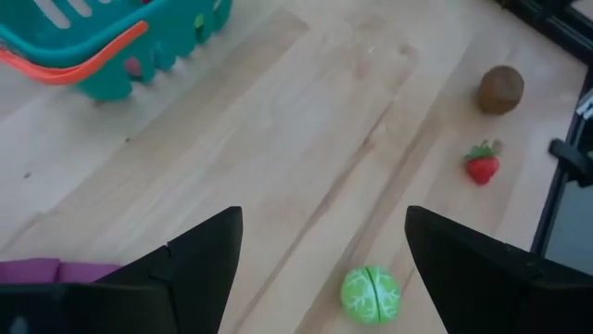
### From the gripper's perspective, how far above or below its aim is the purple cloth located at (35, 270), in inches? A rough figure will do.
3 inches down

### What's the offset between my fingertips and the green ball located at (369, 293), per axis of my own frame, in inches? A rough figure will do.
2 inches right, 5 inches down, 4 inches forward

### How far forward until the jaws are level with the small red toy strawberry, in inches? A rough figure will do.
9 inches

### The gripper must shift which way to line up with the small red toy strawberry, left or right?
right

